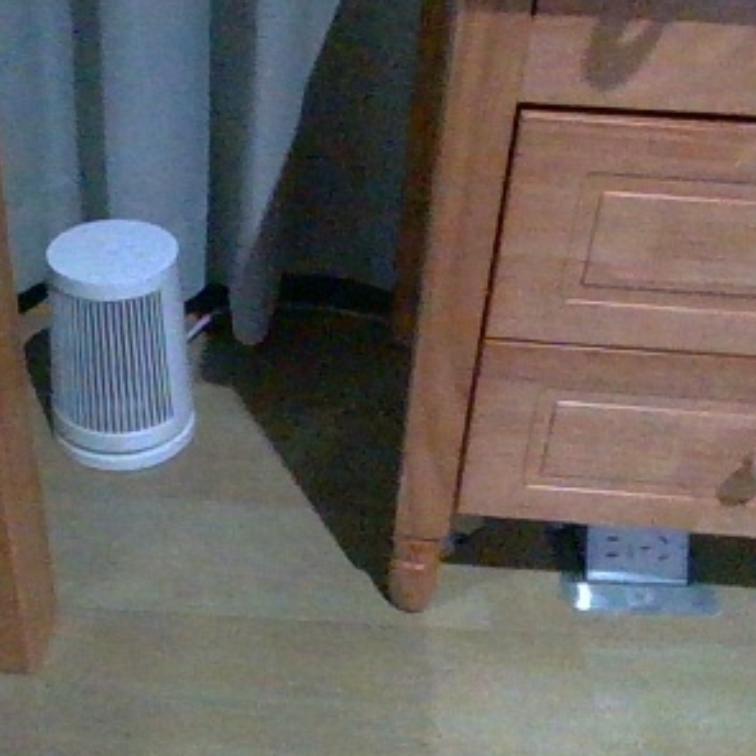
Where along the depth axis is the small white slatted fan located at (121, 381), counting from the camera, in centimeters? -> The depth is 88.4 centimeters.
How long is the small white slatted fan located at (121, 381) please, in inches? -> That's around 8.8 inches.
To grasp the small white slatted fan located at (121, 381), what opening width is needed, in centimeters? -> 11.5 centimeters or so.
